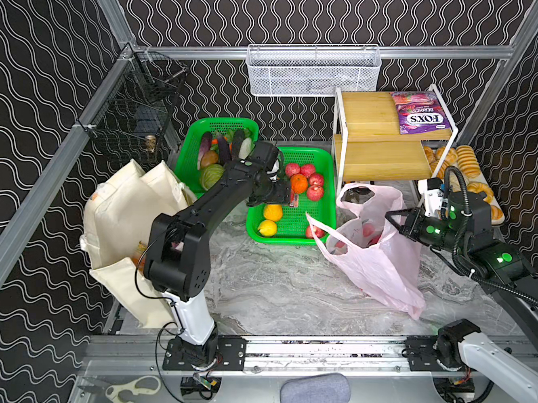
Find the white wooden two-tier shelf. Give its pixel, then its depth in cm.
(378, 137), 79.0 cm
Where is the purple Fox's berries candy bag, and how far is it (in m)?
(418, 112), 0.798 m
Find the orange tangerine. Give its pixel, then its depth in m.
(299, 182), 1.030 m
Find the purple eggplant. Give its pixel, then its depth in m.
(206, 143), 1.173 m
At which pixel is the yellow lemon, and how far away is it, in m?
(267, 227), 0.929 m
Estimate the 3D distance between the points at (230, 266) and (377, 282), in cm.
44.1
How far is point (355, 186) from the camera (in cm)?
71.5
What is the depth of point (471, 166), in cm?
112.6
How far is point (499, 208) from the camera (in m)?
1.01
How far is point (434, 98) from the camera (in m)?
0.83
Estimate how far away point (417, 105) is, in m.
0.81
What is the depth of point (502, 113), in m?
1.02
